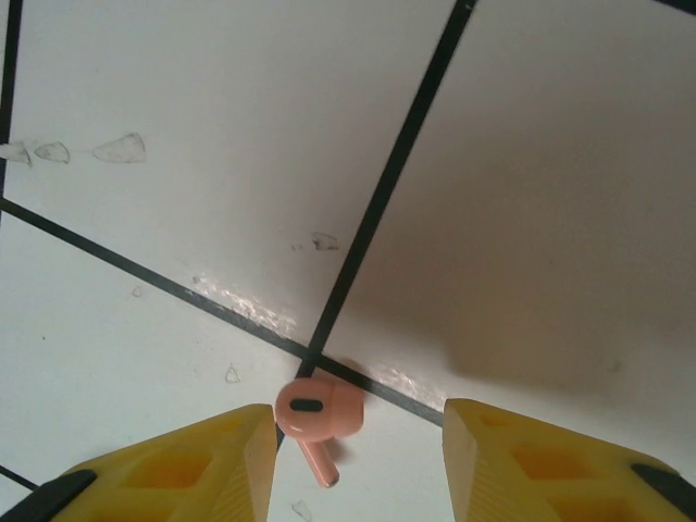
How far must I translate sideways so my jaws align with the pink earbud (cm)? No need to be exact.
left: 1 centimeter
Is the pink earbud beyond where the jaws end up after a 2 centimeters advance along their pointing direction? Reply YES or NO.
NO
